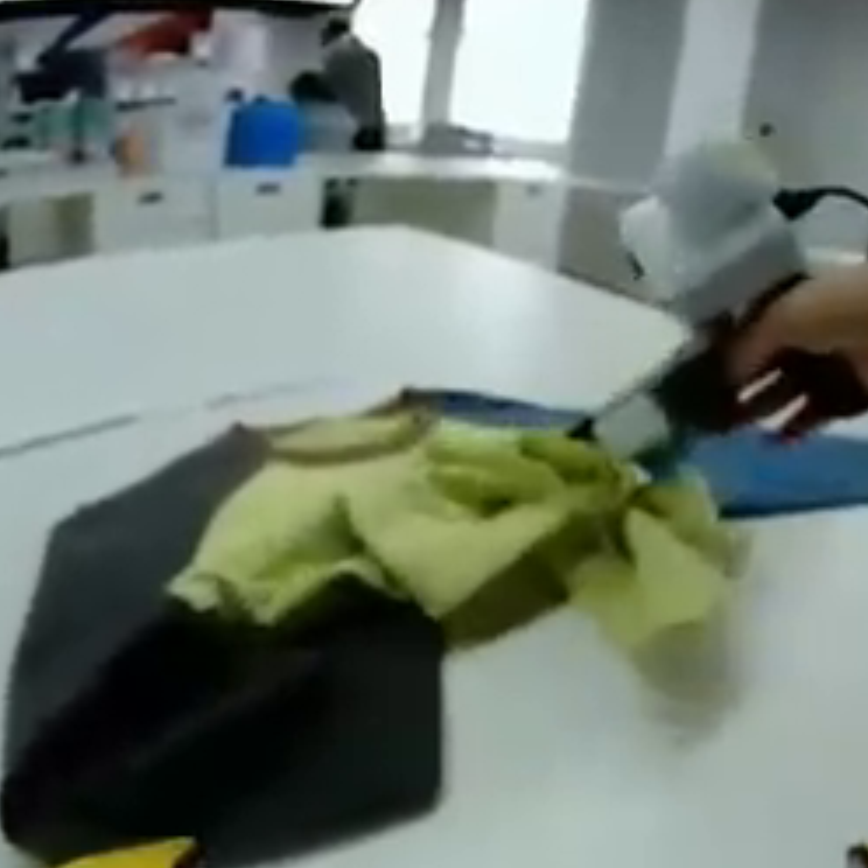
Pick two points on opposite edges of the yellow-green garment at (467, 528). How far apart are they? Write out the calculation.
Real span ≈ 24.6 cm
Opposite edges: (222, 507), (741, 553)
Apparent span = √((741 − 222)² + (553 − 507)²) = 521 px
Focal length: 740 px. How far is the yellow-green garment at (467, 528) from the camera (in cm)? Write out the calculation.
Distance from the camera = focal length × real span / apparent span = 740 × 24.6 / 521 = 34.9 cm
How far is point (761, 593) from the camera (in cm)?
35.3
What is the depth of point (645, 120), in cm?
353.7
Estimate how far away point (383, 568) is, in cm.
29.4
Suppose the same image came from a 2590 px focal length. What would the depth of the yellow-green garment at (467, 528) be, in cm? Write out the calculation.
Distance from the camera = focal length × real span / apparent span = 2590 × 24.6 / 521 = 122.3 cm
